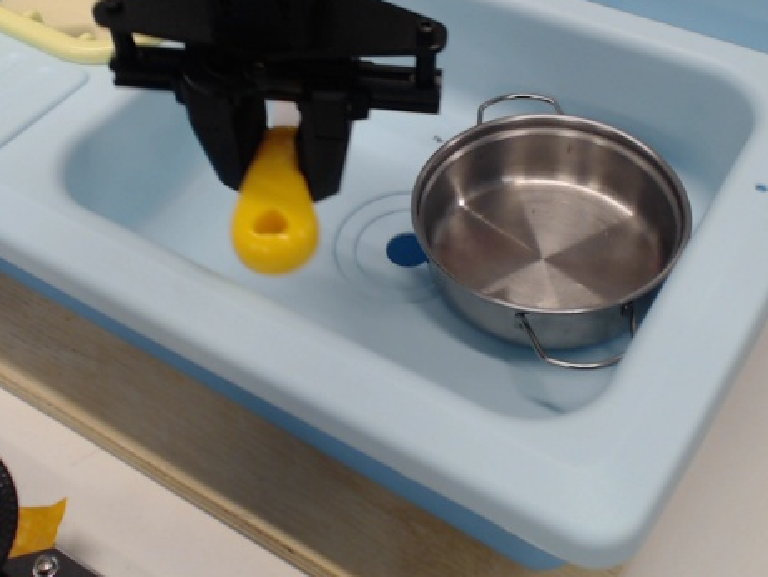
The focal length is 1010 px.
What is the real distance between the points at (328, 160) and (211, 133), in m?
0.04
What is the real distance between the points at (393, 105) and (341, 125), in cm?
1.7
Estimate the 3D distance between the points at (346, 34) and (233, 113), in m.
0.05
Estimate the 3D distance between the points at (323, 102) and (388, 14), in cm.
3.2
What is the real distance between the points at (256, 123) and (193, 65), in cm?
4.5
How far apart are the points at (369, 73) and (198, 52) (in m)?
0.05
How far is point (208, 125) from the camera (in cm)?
30.8
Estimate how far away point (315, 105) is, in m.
0.30
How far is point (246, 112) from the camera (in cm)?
32.6
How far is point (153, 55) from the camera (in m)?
0.31
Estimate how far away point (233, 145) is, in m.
0.31
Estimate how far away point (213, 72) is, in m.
0.30
